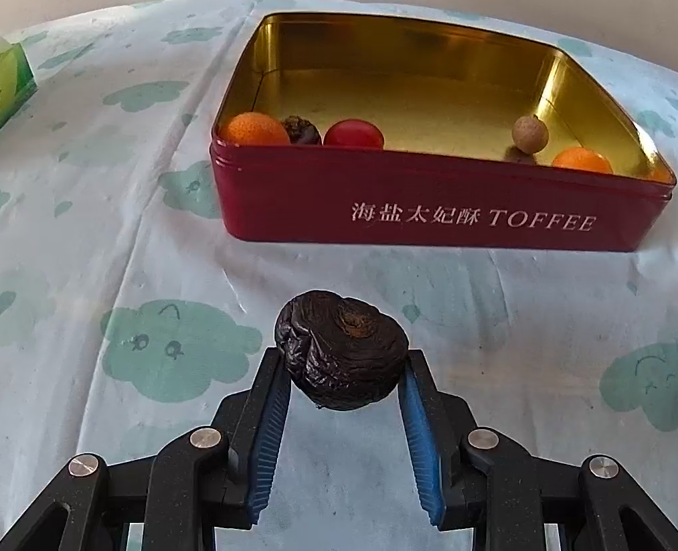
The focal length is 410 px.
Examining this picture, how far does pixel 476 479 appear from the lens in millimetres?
71

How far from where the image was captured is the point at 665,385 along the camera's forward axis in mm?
145

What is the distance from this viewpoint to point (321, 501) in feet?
0.39

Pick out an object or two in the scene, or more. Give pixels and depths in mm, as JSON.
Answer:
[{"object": "small brown round fruit", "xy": [529, 131], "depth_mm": 226}, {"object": "red toffee tin", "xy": [441, 215], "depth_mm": 171}, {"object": "dark wrinkled fruit", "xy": [341, 345], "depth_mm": 106}, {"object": "red fruit", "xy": [354, 133], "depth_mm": 195}]

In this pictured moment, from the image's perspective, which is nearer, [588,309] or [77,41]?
[588,309]

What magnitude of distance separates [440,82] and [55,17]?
709 mm

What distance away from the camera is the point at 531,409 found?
14.1cm

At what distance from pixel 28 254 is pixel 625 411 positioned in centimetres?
29.4

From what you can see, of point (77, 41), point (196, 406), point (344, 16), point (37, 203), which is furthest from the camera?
point (77, 41)

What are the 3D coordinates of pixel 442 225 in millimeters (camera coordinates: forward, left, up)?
(176, -45, 22)

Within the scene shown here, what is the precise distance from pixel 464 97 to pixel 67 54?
0.41 metres

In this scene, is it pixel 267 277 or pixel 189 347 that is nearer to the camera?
pixel 189 347

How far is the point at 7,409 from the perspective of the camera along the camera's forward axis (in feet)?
0.40

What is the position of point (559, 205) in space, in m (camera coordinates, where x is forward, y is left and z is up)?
(0.166, -0.101, 0.031)

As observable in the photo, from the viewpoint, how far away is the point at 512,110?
10.87 inches

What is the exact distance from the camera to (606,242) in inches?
7.36

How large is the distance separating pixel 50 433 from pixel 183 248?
10.2 centimetres

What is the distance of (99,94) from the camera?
268mm
